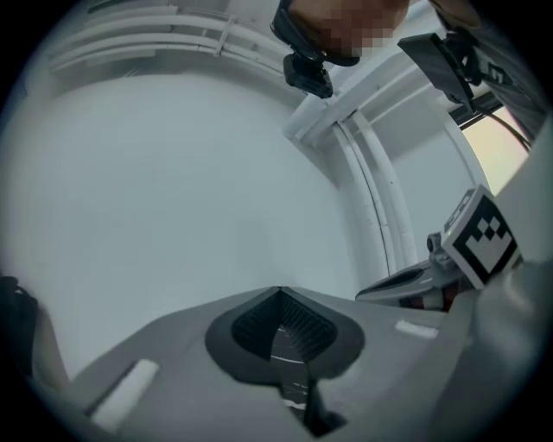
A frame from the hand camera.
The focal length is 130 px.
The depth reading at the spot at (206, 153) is 24.0 inches.
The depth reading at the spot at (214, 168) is 24.2 inches.
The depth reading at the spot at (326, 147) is 49.6 inches.
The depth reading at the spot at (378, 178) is 28.7 inches.
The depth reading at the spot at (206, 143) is 24.5 inches.
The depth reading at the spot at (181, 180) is 20.0 inches.
